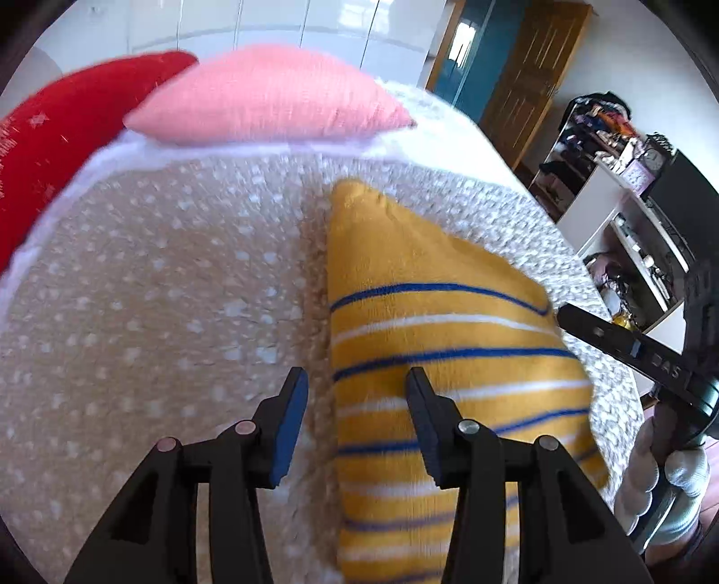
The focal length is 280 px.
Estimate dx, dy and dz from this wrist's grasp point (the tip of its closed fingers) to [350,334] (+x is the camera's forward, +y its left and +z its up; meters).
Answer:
(0.024, 0.003, 0.017)

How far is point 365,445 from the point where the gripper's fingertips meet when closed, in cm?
3.6

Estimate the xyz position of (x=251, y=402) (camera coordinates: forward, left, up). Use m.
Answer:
(0.163, 0.069, -0.066)

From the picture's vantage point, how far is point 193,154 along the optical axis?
0.333 meters

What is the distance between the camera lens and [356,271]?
175 millimetres

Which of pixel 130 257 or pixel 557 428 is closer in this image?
pixel 557 428

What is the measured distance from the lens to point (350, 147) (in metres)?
0.410

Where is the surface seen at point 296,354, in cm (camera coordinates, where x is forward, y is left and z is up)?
(18.8, 4.2, -3.7)

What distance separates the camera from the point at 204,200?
268mm

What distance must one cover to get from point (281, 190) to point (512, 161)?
2.425m

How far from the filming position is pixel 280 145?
1.239ft

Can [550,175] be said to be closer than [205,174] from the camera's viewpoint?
No

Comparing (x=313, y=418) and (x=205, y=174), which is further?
(x=205, y=174)

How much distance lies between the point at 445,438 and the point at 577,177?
7.079 ft

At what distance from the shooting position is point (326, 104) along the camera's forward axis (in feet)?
1.002

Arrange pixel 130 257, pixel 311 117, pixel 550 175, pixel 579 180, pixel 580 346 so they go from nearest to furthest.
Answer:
pixel 130 257, pixel 580 346, pixel 311 117, pixel 579 180, pixel 550 175

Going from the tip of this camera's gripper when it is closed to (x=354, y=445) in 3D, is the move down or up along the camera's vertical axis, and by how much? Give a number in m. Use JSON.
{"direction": "down", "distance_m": 0.036}

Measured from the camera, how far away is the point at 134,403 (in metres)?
0.138

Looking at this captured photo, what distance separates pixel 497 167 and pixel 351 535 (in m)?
0.721

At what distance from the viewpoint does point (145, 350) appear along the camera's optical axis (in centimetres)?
16.2

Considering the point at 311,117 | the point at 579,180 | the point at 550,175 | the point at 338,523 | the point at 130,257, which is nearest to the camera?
the point at 338,523

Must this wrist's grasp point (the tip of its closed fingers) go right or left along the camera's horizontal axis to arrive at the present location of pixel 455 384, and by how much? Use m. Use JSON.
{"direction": "right", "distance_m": 0.051}

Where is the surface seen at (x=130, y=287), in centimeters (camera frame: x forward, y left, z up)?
(18.7, 20.3, 1.3)

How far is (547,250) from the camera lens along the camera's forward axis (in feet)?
1.193

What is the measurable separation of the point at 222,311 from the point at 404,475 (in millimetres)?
170

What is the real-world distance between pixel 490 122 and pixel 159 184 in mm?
2906
